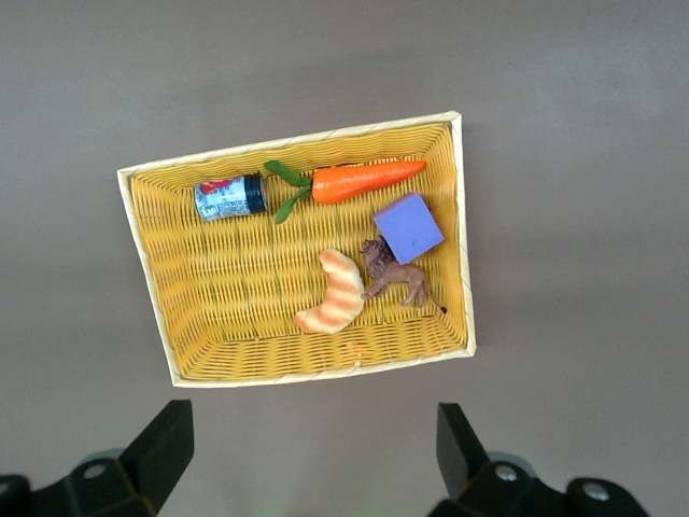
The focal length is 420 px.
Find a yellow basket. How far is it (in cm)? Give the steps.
Location: (145, 252)
Edge pixels: (147, 286), (467, 232)
Span in the image = sqrt((467 - 147)**2 + (286 - 232)**2) = 325 px
Real span ~ 38.7 cm
Distance = focal length * real span / span in the image = 420 * 38.7 / 325 = 50.0 cm
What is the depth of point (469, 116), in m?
0.509
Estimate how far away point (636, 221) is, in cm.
52.9
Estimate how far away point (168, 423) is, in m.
0.130
